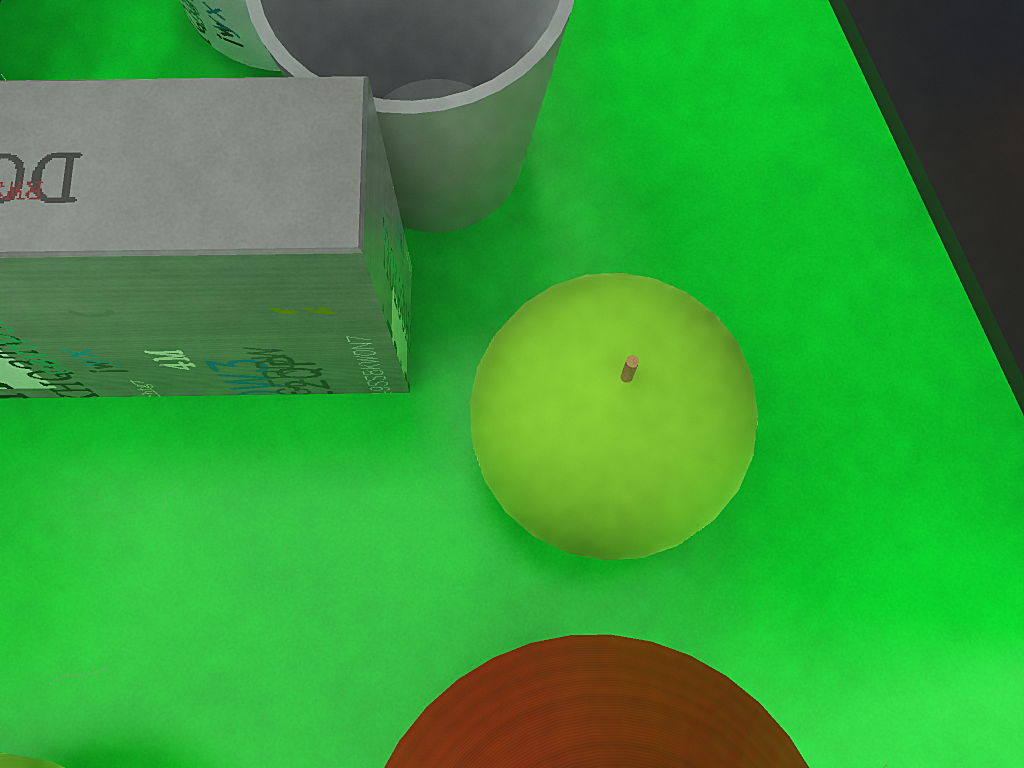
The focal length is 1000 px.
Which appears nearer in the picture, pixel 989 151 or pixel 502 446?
pixel 502 446

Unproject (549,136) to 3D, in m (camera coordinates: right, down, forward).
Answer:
(0.011, -0.071, 0.287)

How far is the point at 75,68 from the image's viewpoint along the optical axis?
0.29 m

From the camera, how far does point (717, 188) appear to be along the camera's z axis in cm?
28.2

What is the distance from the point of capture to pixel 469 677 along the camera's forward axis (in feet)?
0.45

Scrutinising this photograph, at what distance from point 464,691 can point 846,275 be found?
0.19m

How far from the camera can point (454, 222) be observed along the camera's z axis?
0.27m

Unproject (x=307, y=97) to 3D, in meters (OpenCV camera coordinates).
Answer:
(-0.038, -0.054, 0.187)

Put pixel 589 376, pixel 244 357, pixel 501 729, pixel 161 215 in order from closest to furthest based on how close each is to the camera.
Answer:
pixel 501 729
pixel 161 215
pixel 589 376
pixel 244 357

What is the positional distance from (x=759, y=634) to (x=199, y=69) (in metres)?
0.22

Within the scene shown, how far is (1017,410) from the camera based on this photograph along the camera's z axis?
26.4 centimetres

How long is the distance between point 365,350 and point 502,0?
97 mm

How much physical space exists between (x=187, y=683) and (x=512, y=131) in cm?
15.4

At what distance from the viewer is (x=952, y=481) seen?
25.8 cm

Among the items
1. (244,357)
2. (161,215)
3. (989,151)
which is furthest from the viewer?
(989,151)

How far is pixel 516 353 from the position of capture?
212 millimetres

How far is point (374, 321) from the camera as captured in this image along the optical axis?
0.696 feet

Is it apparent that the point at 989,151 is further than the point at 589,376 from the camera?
Yes

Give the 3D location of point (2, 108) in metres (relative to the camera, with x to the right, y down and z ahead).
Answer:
(-0.095, -0.051, 0.186)

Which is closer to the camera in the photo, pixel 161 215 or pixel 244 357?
pixel 161 215

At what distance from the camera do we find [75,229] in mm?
179

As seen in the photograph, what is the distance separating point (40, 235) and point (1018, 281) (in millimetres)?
237

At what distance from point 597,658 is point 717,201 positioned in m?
0.18
